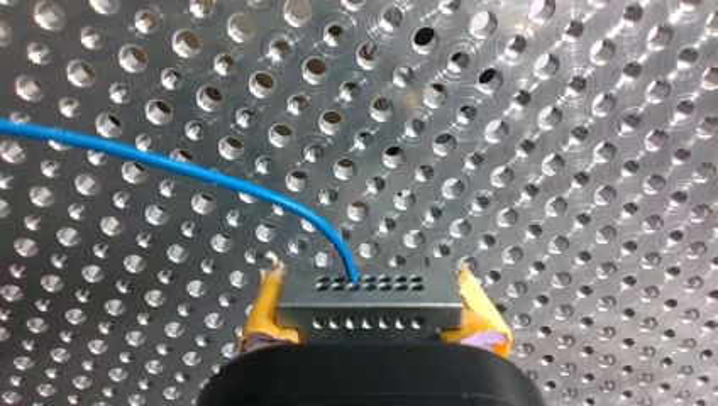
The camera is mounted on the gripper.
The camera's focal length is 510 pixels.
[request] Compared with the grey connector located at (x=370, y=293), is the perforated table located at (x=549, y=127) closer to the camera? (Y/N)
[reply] N
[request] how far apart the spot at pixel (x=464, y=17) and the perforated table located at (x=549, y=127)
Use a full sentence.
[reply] The estimated distance from the perforated table located at (x=549, y=127) to the spot at pixel (x=464, y=17) is 54 millimetres.
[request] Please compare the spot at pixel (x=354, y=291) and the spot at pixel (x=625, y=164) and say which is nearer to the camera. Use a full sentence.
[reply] Looking at the spot at pixel (x=354, y=291) and the spot at pixel (x=625, y=164), the camera sits closer to the spot at pixel (x=354, y=291).
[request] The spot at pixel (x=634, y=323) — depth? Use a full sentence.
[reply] The range from the camera to the spot at pixel (x=634, y=323) is 249 millimetres.
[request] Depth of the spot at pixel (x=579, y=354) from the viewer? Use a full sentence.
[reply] The photo places the spot at pixel (x=579, y=354) at a depth of 259 millimetres.
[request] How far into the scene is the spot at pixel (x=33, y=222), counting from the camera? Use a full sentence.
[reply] The estimated depth of the spot at pixel (x=33, y=222) from the camera is 214 millimetres.
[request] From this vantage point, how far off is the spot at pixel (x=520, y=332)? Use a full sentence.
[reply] Relative to the camera, the spot at pixel (x=520, y=332) sits at a depth of 250 millimetres.
